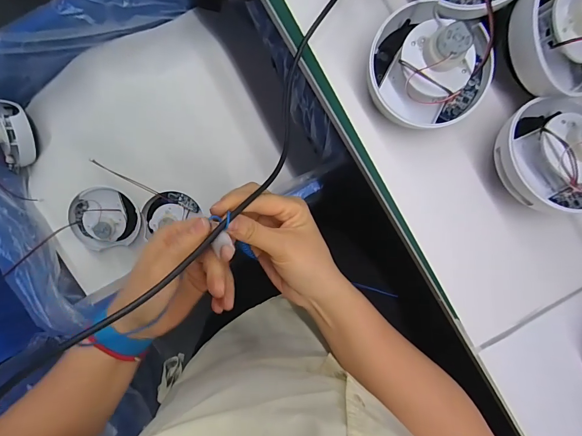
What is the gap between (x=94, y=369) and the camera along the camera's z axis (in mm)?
268

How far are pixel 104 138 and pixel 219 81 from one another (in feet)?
0.704

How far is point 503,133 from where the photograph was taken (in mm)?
328

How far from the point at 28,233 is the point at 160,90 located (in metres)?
0.309

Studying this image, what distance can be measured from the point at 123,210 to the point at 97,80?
8.35 inches

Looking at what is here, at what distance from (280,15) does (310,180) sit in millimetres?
230

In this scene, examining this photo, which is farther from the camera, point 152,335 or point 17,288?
point 17,288

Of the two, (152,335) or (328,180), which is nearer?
(152,335)

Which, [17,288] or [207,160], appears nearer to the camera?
[17,288]

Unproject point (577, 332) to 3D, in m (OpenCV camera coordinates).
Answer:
(0.302, 0.123, 0.372)

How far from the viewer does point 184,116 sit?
0.574 metres

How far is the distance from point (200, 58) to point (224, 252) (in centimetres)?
43.7

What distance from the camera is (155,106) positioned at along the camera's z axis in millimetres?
557

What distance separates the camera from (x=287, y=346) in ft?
1.204

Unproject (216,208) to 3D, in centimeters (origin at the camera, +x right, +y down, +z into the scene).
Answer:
(-6.0, -0.7, 25.9)

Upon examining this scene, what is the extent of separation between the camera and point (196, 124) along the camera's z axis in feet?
1.909

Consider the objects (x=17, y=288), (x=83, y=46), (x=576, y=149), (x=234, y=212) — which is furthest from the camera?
(x=83, y=46)

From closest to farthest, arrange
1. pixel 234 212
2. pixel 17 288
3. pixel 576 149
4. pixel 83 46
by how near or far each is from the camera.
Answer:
pixel 234 212 < pixel 576 149 < pixel 17 288 < pixel 83 46

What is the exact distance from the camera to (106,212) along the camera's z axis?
1.715 ft

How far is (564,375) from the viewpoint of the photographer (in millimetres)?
383

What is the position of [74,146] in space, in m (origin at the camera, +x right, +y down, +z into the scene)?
(-0.358, -0.117, 0.529)

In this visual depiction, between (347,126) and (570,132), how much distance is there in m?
0.188

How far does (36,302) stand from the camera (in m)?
0.458
